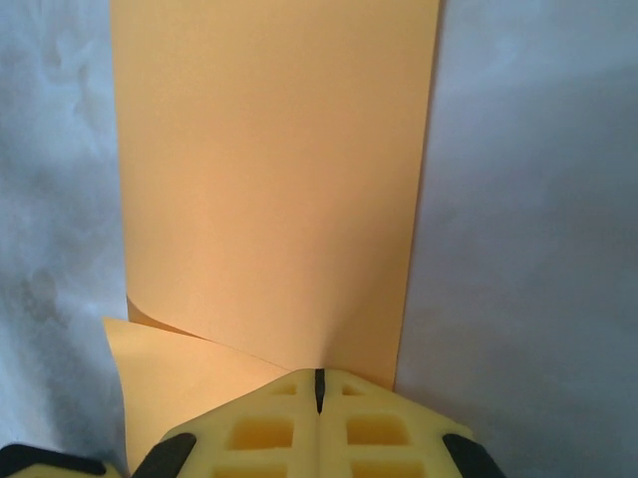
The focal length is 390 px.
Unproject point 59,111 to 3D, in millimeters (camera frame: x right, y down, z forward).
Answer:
(-98, -50, 146)

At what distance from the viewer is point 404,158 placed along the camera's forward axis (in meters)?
0.073

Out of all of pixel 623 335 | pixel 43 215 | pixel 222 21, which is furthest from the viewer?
pixel 43 215

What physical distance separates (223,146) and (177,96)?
2.2cm

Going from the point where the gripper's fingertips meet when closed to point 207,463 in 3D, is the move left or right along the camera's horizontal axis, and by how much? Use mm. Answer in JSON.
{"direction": "left", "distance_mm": 17}

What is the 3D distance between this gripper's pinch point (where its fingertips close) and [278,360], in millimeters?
14

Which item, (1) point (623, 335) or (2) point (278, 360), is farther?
(2) point (278, 360)

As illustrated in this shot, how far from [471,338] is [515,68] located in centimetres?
4.8

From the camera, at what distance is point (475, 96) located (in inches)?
2.62

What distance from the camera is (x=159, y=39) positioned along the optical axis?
4.14 inches

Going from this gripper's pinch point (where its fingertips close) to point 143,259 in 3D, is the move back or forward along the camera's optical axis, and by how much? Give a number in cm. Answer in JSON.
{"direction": "forward", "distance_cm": 3.6}

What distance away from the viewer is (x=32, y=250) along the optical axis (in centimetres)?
18.2

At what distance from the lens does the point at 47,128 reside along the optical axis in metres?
0.153

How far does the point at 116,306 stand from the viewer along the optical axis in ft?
0.483

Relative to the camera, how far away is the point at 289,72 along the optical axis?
0.083 meters

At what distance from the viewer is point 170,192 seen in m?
0.114

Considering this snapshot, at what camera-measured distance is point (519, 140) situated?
0.064m

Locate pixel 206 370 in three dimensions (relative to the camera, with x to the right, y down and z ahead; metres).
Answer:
(-0.034, 0.038, 0.117)

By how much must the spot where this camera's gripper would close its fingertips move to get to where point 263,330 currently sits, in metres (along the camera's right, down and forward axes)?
(-0.015, -0.013, 0.007)

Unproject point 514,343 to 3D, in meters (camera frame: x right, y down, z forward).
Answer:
(0.035, 0.018, 0.070)

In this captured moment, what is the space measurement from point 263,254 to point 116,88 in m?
0.077

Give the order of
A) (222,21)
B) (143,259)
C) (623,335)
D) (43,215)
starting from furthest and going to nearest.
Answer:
(43,215) > (143,259) > (222,21) > (623,335)

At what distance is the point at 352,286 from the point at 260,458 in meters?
0.038

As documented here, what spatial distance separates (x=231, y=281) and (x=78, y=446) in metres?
0.160

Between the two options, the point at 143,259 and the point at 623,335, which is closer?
the point at 623,335

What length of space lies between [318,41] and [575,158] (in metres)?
0.052
